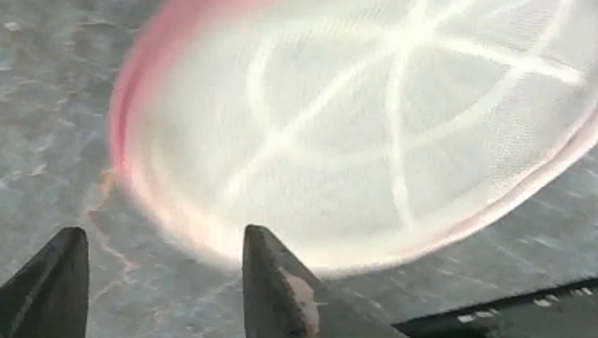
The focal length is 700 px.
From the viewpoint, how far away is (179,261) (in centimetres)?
33.6

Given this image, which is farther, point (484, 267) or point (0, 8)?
point (484, 267)

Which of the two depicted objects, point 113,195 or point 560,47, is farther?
point 113,195

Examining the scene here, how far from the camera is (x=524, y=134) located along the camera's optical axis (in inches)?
8.87

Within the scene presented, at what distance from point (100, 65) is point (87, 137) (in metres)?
0.04

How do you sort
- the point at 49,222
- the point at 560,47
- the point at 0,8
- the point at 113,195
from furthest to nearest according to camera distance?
the point at 49,222, the point at 113,195, the point at 0,8, the point at 560,47

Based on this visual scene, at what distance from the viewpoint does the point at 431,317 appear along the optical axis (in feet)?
1.14

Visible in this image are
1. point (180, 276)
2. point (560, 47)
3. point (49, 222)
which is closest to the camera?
point (560, 47)

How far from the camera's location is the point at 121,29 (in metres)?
0.23

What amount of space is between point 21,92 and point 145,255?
112 millimetres

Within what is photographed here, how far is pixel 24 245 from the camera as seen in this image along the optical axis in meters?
0.34

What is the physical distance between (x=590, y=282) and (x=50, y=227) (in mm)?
239

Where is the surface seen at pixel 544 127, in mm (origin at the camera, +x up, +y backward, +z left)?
(12, -224, -71)

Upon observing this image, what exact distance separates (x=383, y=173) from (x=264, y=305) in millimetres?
126

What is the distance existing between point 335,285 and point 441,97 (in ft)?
0.48

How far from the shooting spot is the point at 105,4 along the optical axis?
0.22 meters

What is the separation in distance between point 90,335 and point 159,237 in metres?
0.13

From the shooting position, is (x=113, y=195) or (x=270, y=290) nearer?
(x=270, y=290)

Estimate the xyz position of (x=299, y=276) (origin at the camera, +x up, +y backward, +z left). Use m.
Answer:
(-0.017, -0.111, 0.000)

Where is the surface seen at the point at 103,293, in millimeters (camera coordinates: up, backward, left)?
(-69, -371, 108)

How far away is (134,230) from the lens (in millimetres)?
320

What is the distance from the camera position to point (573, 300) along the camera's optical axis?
1.050ft

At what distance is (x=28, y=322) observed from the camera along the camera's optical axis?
8.6 cm
